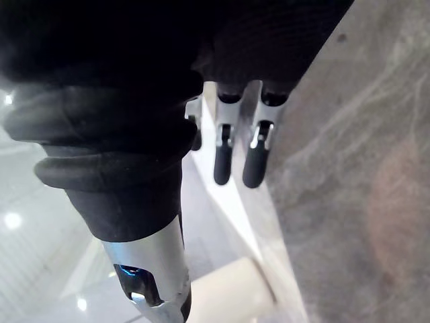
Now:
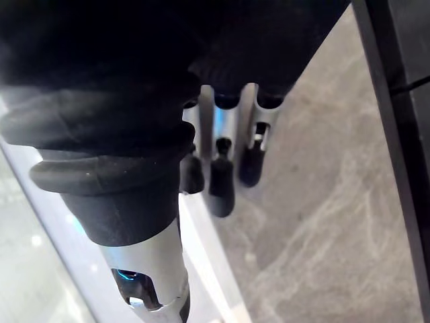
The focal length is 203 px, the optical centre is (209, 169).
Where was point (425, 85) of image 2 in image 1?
out of view
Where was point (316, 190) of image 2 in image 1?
[363, 69]
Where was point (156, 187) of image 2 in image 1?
on the gripper
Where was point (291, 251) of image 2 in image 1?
[324, 140]
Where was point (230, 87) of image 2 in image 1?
on the gripper
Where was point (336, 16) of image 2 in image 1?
on the gripper
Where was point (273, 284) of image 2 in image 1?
[299, 173]
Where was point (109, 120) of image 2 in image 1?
on the gripper
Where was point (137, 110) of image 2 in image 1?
on the gripper
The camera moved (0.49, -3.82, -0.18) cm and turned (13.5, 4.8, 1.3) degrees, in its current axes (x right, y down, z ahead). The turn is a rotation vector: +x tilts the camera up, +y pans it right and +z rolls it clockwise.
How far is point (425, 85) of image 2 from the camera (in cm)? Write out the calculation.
In image 1: out of view, so can't triangulate
Estimated depth ~ 13.9 cm
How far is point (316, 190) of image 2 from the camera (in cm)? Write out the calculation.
In image 1: (363, 69)
Lens distortion: small
With the camera's turn undone = (363, 69) rotated by (-13.5, -4.8, -1.3) degrees = (326, 124)
Parallax in y = 124 - 190 = -66 px
Pixels from centre = 124 - 169 = -45 px
Depth = (focal length * move down - pixels from centre * move ahead) / parallax = (203 * (-3.82) - (-45) * (-0.18)) / (-66) = (-775.46 - 8.1) / (-66) = -783.56 / (-66) = 11.9 cm
